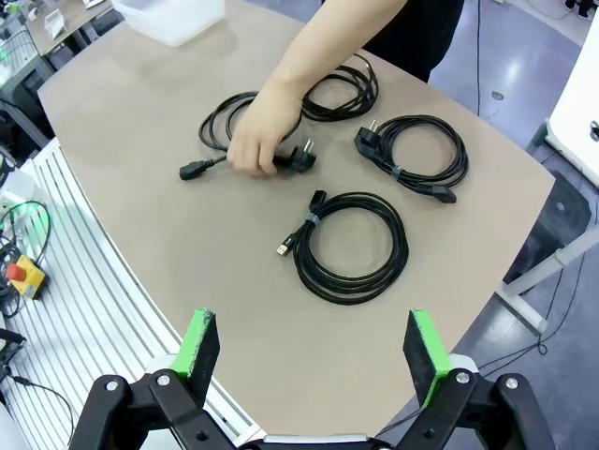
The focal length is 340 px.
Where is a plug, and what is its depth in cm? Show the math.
Location: (367, 141)
Endpoints: (362, 127), (376, 153)
Span in the image = √((376 − 362)² + (153 − 127)²) = 30 px
Real span ≈ 4.5 cm
Depth = focal length × real span / span in the image = 340 × 4.5 / 30 = 51.0 cm
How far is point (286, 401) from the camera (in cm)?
38.4
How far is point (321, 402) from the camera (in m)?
0.38
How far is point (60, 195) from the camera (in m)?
0.75
